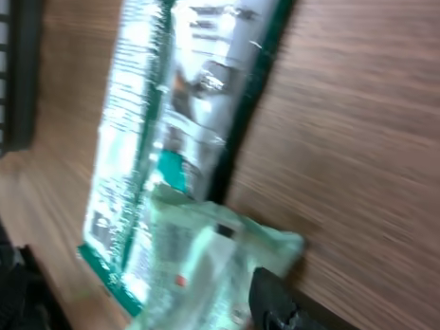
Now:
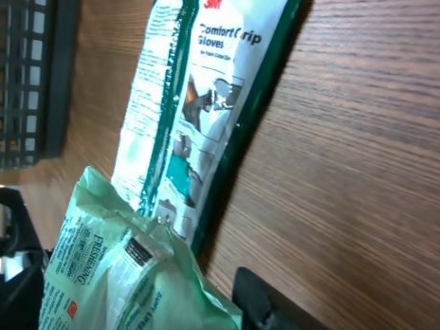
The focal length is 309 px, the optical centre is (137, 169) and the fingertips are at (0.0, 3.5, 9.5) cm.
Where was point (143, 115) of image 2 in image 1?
[125, 109]
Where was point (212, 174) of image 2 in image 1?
[214, 166]
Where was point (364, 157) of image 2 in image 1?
[367, 148]
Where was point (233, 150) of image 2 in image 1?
[230, 141]
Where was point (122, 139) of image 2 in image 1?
[103, 136]
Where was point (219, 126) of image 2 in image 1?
[216, 113]
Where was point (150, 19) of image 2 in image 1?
[125, 1]
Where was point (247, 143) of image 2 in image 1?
[243, 135]
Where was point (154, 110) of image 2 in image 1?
[136, 103]
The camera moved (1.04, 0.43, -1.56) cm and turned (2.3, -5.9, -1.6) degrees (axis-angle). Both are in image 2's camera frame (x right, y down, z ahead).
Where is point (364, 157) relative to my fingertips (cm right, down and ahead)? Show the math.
Match in image 1: (367, 148)
Lens distortion: small
With the camera's turn undone = (367, 148) rotated by (-2.3, 5.9, 1.6) degrees = (421, 167)
Disparity in x = 421 - 364 = 57 px
Pixels from centre = 421 - 137 = 284 px
Depth = (focal length · move right - pixels from centre · move ahead) / disparity = (309 · 1.04 - 284 · (-1.56)) / 57 = (321.36 - (-443.04)) / 57 = 764.4 / 57 = 13.4 cm
Right of the camera ≈ 10.0 cm
Down from the camera ≈ -0.5 cm
From the fingertips = (right, down, depth) - fingertips = (10.0, -0.5, 13.4) - (0.0, 3.5, 9.5) = (10.0, -4.0, 3.9) cm
Would closing now pinch that exact spot? no
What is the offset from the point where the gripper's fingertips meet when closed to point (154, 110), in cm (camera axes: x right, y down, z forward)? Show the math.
Match in image 1: (136, 103)
Lens distortion: small
With the camera's turn undone = (136, 103) rotated by (-2.3, 5.9, 1.6) degrees = (169, 116)
Disparity in x = 169 - 154 = 15 px
Pixels from centre = 169 - 137 = 32 px
Depth = (focal length · move right - pixels from centre · move ahead) / disparity = (309 · 1.04 - 32 · (-1.56)) / 15 = (321.36 - (-49.92)) / 15 = 371.28 / 15 = 24.8 cm
Right of the camera = (x - centre x) · depth / focal length = (154 - 137) · 24.8 / 309 = 1.4 cm
Down from the camera = (y - centre y) · depth / focal length = (110 - 169) · 24.8 / 309 = -4.7 cm
From the fingertips = (right, down, depth) - fingertips = (1.4, -4.7, 24.8) - (0.0, 3.5, 9.5) = (1.4, -8.2, 15.3) cm
Would closing now pinch that exact spot? no
